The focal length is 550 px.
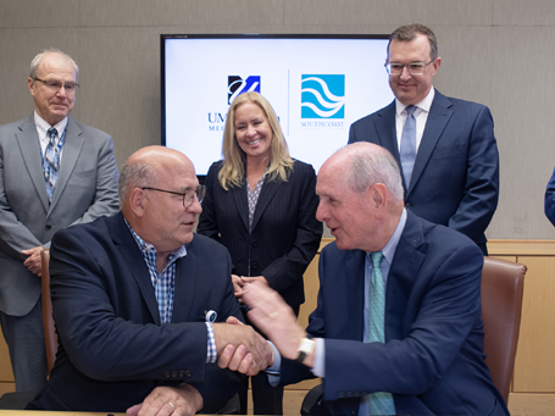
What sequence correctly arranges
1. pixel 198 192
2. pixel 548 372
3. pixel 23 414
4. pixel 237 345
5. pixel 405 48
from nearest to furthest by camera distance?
pixel 23 414 < pixel 237 345 < pixel 198 192 < pixel 405 48 < pixel 548 372

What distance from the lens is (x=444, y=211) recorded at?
2.42 m

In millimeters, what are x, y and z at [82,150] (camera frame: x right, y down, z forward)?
(-959, -282, 2679)

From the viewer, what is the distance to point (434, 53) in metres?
2.48

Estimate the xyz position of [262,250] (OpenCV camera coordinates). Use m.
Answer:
(-0.07, 0.20, 2.60)

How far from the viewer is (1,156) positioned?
2614mm

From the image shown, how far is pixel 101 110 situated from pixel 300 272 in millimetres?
2314

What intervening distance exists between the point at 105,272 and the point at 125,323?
7.4 inches

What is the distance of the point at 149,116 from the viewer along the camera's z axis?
4.08 m

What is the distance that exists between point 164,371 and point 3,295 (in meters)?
1.45

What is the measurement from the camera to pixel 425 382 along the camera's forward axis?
4.55ft

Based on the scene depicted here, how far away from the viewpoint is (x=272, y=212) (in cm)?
259

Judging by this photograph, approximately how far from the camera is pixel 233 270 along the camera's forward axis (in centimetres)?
263

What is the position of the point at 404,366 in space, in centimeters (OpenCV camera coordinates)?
(31, 39, 137)

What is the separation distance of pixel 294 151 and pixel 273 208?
4.45 ft

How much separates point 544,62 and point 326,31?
1577 millimetres

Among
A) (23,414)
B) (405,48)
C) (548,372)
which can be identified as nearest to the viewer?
(23,414)

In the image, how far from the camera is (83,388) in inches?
60.1

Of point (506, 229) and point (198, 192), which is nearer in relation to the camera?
point (198, 192)

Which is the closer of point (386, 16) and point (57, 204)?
point (57, 204)

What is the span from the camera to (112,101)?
13.4 ft

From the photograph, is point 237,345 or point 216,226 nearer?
point 237,345

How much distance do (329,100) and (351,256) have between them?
2.31m
